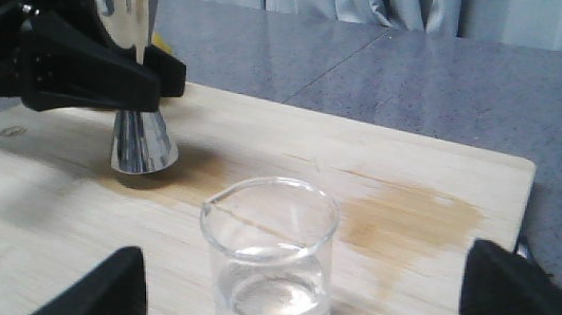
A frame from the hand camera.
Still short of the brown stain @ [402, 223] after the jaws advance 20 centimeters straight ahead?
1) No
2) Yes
1) No
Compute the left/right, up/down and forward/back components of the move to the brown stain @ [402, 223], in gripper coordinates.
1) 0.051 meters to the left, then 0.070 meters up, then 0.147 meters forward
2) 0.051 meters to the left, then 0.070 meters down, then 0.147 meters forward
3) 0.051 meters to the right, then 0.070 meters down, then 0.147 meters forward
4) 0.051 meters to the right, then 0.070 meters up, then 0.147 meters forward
3) 0.051 meters to the right, then 0.070 meters down, then 0.147 meters forward
